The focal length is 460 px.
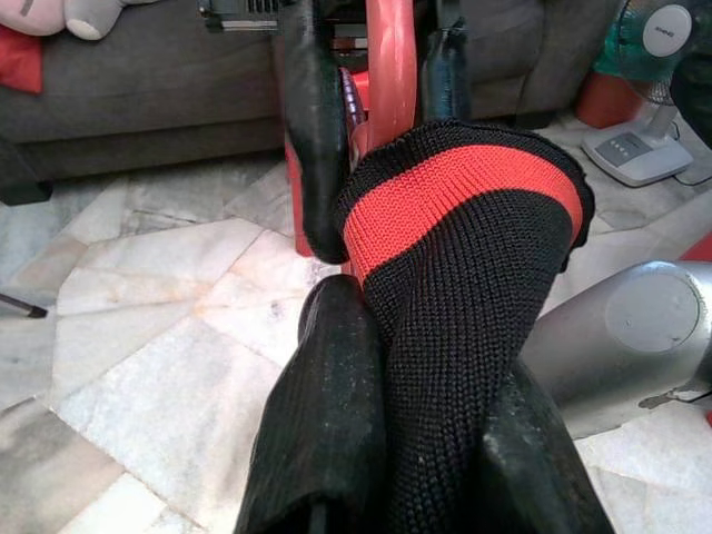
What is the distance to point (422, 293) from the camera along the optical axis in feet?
0.22

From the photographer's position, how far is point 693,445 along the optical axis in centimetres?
88.7

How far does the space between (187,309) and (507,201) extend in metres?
1.08

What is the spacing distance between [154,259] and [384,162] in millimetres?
1197

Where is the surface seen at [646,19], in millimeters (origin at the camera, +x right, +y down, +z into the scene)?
(717, -619, 1116)

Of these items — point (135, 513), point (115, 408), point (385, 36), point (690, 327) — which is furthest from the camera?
point (115, 408)

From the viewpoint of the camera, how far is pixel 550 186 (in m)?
0.08

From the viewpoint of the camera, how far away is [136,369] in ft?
3.19

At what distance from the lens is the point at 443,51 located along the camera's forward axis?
133mm

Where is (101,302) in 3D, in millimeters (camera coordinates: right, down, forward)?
(-626, 85, 1085)

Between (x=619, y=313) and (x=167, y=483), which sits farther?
(x=167, y=483)

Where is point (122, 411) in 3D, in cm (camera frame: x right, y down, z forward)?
(-48.7, 29.6, 91.9)

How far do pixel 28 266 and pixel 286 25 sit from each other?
1334 mm

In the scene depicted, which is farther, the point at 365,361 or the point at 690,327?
the point at 690,327

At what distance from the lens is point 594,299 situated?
1.100ft

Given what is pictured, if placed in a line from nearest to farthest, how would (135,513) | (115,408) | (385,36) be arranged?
(385,36) → (135,513) → (115,408)

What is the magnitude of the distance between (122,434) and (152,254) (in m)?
0.47

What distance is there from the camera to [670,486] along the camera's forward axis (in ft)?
2.79

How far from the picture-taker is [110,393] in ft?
3.09

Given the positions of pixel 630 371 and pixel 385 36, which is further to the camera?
pixel 630 371

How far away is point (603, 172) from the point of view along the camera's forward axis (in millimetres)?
1343

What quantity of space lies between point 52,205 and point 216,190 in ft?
1.57

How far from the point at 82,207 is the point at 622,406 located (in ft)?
4.63
